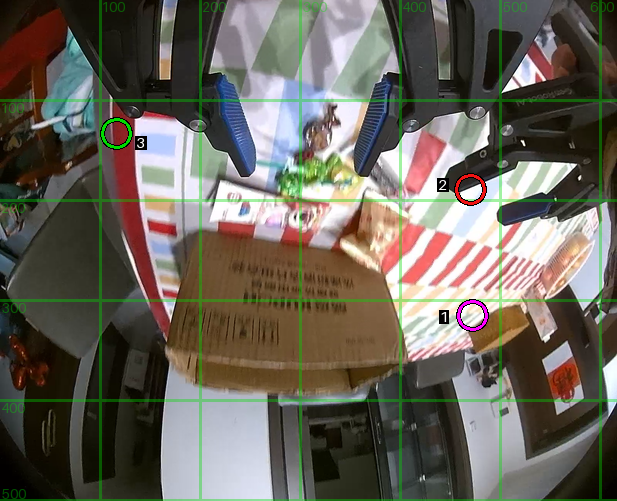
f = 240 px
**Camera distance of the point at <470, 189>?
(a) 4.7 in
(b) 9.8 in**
b

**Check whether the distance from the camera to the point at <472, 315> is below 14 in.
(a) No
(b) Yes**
a

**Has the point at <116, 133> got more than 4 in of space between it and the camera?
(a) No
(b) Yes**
b

